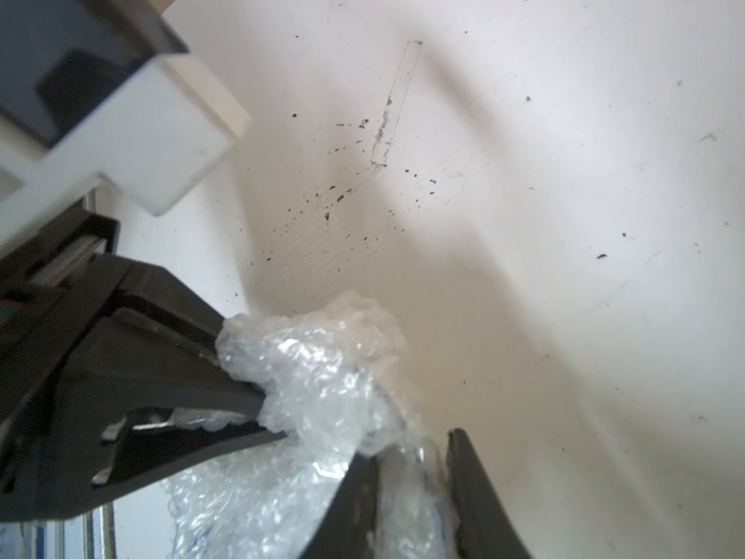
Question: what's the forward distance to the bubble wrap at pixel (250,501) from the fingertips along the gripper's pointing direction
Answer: 0.7 cm

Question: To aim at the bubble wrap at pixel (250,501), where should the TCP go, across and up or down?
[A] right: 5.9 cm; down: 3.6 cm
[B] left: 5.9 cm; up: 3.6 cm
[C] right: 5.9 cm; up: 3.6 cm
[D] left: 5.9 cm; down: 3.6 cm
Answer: D

